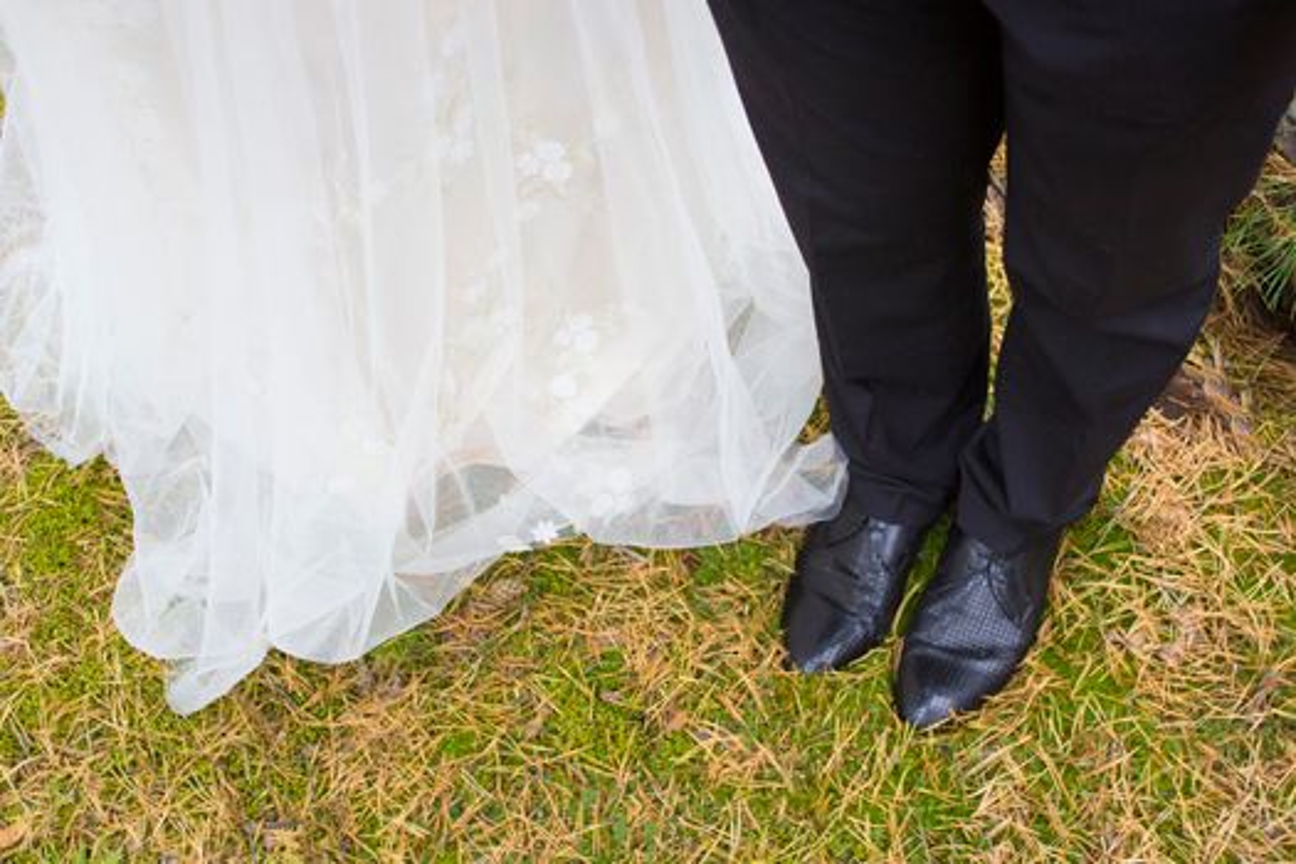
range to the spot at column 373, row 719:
1.73 m.
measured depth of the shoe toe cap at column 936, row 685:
1.67 m.
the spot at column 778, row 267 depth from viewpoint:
1.77 m.
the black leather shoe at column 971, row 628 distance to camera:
1.66 m.
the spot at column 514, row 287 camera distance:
1.66 m.
